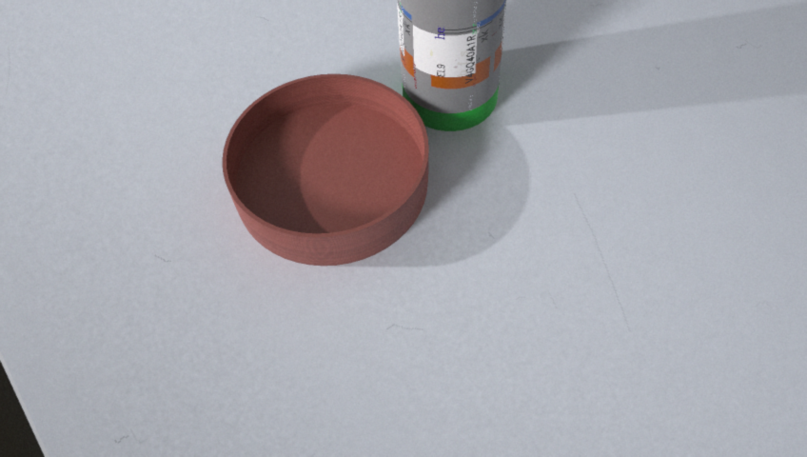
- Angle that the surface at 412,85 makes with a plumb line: 0°
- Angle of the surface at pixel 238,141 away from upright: 1°
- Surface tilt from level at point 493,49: 90°
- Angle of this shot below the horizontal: 57°
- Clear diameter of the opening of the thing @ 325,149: 0.10 metres
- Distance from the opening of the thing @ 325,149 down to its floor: 0.02 metres
